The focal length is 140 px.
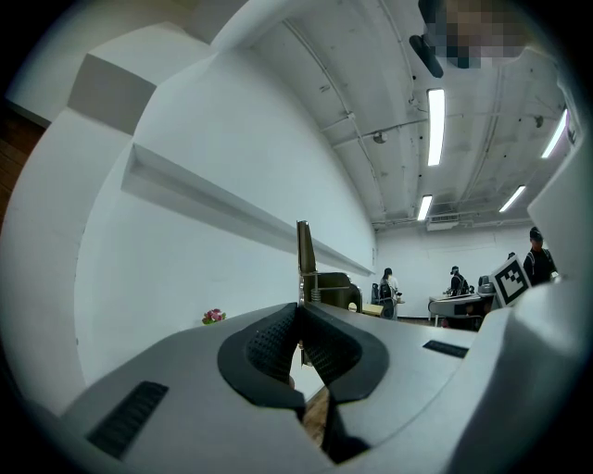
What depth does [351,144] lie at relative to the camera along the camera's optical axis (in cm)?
194.1

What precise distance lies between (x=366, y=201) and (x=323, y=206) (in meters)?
2.499

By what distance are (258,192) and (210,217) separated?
310 mm

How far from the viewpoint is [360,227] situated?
2.973 m

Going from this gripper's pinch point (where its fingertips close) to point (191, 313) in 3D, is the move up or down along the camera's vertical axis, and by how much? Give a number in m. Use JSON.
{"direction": "down", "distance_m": 0.352}

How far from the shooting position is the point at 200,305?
24.57 inches

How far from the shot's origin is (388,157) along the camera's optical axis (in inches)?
88.37

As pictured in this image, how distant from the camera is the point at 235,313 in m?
0.782

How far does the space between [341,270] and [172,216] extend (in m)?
2.266

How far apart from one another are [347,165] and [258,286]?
2.528 metres

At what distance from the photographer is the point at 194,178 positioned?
54.5 centimetres

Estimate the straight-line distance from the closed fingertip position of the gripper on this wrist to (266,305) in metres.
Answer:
1.021

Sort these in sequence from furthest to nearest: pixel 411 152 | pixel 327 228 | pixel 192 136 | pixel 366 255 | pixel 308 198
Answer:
pixel 366 255, pixel 411 152, pixel 327 228, pixel 308 198, pixel 192 136

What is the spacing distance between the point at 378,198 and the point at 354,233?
1.553 metres

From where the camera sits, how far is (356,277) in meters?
2.987

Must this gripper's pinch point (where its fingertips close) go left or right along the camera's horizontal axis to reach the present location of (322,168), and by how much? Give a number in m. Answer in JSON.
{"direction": "right", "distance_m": 0.309}

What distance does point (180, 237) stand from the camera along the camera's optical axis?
0.582 metres

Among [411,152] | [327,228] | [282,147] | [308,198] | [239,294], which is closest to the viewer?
[239,294]

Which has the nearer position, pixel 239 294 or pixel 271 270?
pixel 239 294

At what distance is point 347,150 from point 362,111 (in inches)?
26.31

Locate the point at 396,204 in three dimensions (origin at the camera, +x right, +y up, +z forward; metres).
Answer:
(2.923, 0.945, 3.587)

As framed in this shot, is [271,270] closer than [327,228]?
Yes

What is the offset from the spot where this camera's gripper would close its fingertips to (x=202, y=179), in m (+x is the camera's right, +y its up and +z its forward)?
(-0.446, 0.319, 0.445)

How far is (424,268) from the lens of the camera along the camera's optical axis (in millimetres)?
3748

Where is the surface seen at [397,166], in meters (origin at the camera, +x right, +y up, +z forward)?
(2.102, 1.460, 2.374)

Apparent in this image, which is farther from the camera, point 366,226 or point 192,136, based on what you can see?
point 366,226

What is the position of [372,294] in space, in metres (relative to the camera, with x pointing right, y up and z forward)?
(2.649, -2.080, 4.399)
